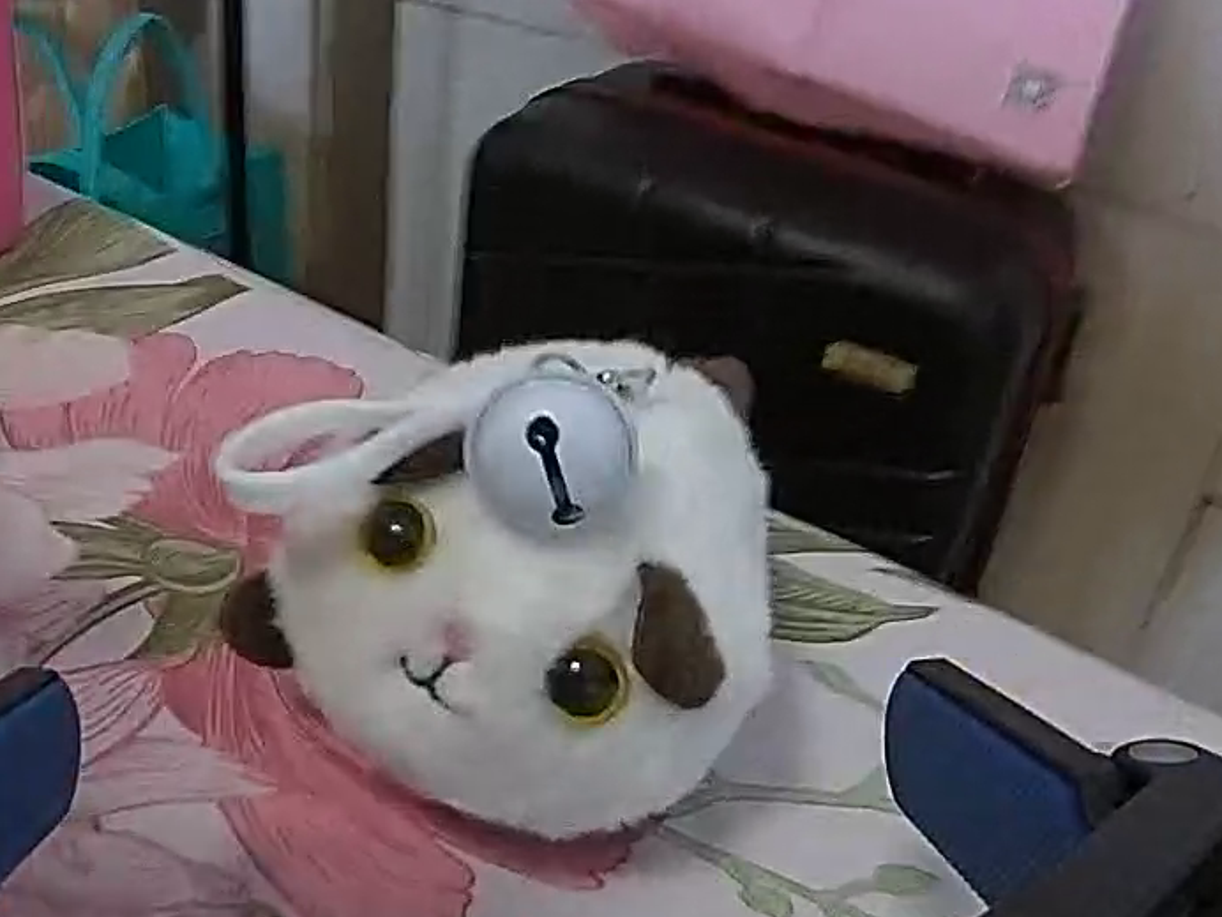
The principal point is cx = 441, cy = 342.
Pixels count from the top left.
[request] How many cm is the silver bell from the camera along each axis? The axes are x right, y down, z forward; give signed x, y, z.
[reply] (0.8, 0.7, 15.6)
